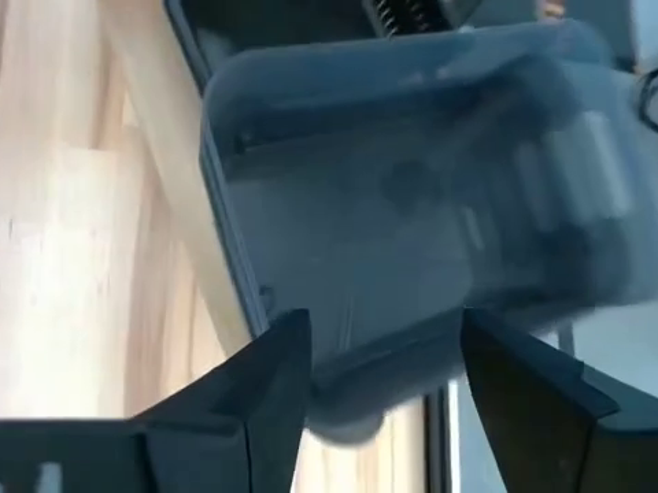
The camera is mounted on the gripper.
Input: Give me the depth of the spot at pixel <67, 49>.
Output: Around 39.6 cm.
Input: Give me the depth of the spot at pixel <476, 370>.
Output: Around 9.4 cm.
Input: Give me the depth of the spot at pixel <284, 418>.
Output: Around 7.7 cm.
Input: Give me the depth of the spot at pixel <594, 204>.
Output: Around 23.1 cm.
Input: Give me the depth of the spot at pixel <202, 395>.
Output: Around 6.3 cm.
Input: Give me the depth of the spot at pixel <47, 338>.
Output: Around 35.7 cm.
